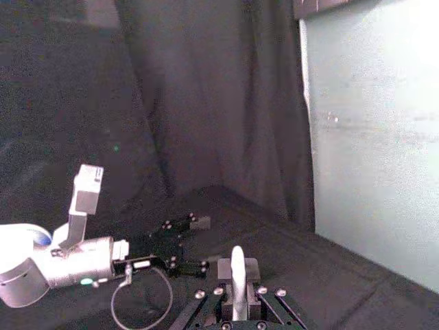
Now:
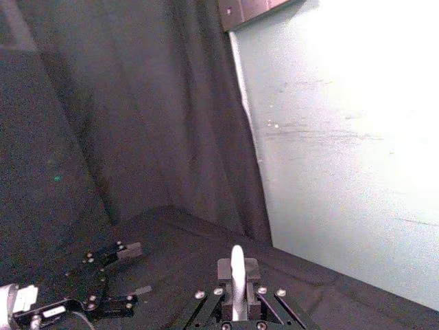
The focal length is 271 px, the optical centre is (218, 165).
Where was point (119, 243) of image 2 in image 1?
[191, 215]
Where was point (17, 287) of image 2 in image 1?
[112, 240]
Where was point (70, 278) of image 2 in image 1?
[153, 238]
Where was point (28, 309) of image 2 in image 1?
[123, 258]
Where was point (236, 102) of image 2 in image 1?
[298, 92]
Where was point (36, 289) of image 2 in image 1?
[127, 243]
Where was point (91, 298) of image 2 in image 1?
[172, 258]
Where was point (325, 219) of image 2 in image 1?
[375, 217]
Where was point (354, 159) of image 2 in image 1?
[418, 161]
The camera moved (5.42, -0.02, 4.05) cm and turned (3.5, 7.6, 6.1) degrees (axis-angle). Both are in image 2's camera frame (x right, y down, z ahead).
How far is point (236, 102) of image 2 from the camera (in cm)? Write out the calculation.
Same point in image 1: (298, 92)
Lens distortion: small
With the camera's turn undone = (298, 92) rotated by (-3.5, -7.6, -6.1) degrees = (252, 105)
Shift in x = 252 - 236 = 16 px
Pixels from centre = 252 - 218 = 34 px
Depth = (focal length * move right - pixels from centre * move ahead) / shift = (271 * 5.42 - 34 * 4.05) / 16 = (1468.82 - 137.7) / 16 = 1331.12 / 16 = 83.2 cm
